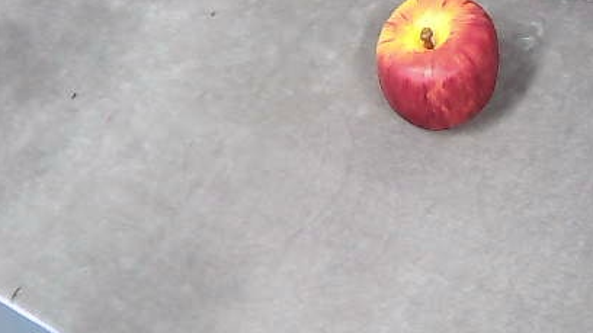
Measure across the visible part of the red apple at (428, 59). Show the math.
Actual size ≈ 6.7 cm
Edges: (377, 59), (499, 59)
Size in pixels = 499 - 377 = 122 px
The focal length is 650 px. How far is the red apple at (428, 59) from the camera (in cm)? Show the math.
Distance from the camera = focal length · actual size / size in pixels = 650 · 6.7 / 122 = 35.7 cm
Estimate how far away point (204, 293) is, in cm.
40.6
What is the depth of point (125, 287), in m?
0.422
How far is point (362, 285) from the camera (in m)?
0.382
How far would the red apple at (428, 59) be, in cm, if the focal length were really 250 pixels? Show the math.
Distance from the camera = focal length · actual size / size in pixels = 250 · 6.7 / 122 = 13.7 cm
